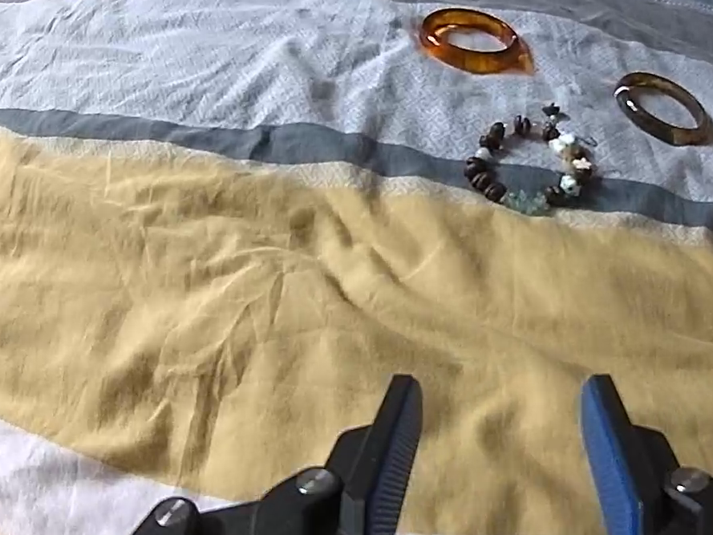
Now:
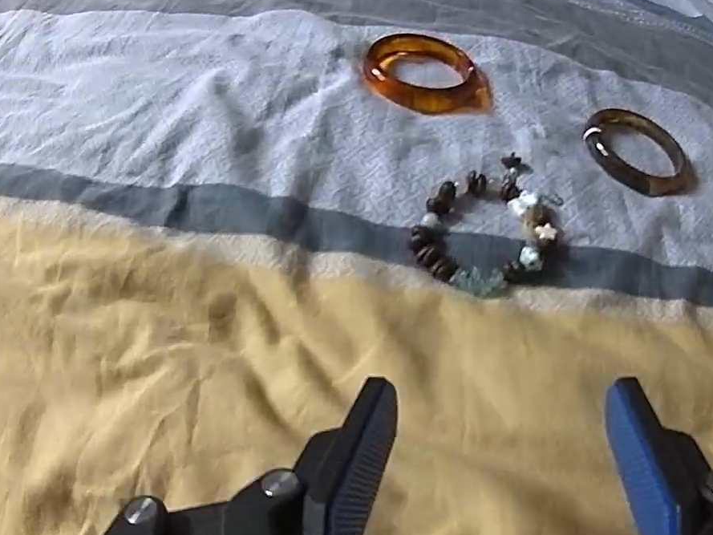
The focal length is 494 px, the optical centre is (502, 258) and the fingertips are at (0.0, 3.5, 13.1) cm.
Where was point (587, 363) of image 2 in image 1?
[619, 268]
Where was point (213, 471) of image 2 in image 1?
[292, 346]
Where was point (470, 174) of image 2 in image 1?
[516, 118]
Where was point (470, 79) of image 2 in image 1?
[513, 46]
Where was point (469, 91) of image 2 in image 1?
[513, 55]
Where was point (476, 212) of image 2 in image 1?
[522, 149]
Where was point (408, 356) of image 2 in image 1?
[466, 256]
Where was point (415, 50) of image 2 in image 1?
[463, 22]
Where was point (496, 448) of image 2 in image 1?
[540, 331]
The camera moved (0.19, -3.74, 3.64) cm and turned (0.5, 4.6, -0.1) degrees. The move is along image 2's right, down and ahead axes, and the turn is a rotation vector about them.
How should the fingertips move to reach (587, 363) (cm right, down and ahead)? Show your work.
Match in image 1: (619, 268)
Lens distortion: small
Corrected for the turn = (619, 268) rotated by (-0.5, -4.6, 0.1) degrees = (578, 272)
Shift in y = 272 - 363 = -91 px
Pixels from centre = 272 - 258 = 14 px
Depth = (focal length × move down - pixels from centre × move ahead) / shift = (494 × (-3.74) - 14 × 3.64) / (-91) = (-1847.56 - 50.96) / (-91) = -1898.52 / (-91) = 20.9 cm
Right of the camera ≈ 3.7 cm
Down from the camera ≈ 4.6 cm
From the fingertips = (right, down, depth) - fingertips = (3.7, 4.6, 20.9) - (0.0, 3.5, 13.1) = (3.7, 1.1, 7.8) cm
Between the fingers? no
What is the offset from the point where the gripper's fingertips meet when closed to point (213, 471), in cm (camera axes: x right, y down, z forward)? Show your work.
Match in image 1: (292, 346)
Lens distortion: too large to triangulate
Estimated depth ≈ 13.7 cm
Right of the camera ≈ -9.9 cm
Down from the camera ≈ 7.3 cm
From the fingertips = (right, down, depth) - fingertips = (-9.9, 7.3, 13.7) - (0.0, 3.5, 13.1) = (-9.9, 3.8, 0.6) cm
Between the fingers? no
